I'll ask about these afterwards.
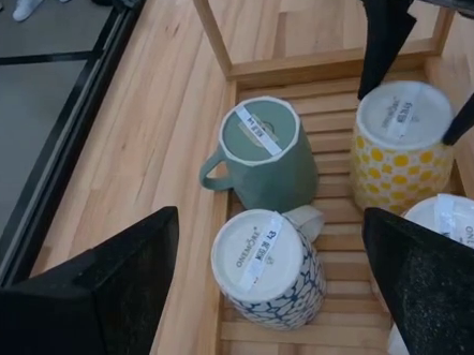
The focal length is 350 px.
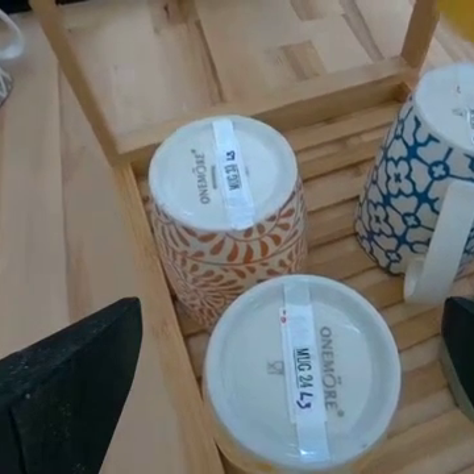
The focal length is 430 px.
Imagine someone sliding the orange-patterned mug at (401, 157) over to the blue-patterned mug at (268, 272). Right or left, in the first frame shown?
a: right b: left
b

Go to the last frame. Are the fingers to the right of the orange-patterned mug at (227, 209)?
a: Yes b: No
a

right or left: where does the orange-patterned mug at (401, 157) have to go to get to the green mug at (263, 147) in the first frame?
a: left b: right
a

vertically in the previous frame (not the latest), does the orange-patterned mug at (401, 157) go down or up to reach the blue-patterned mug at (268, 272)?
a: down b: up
a

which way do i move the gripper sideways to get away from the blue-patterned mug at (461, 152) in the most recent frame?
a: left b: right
a

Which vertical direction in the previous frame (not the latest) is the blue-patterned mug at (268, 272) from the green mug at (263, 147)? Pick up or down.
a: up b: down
b

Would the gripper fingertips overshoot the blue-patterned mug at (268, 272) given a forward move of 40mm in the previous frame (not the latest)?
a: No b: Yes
a

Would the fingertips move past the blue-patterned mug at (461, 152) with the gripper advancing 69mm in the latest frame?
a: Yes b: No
b

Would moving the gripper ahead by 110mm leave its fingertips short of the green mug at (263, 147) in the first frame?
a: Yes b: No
a

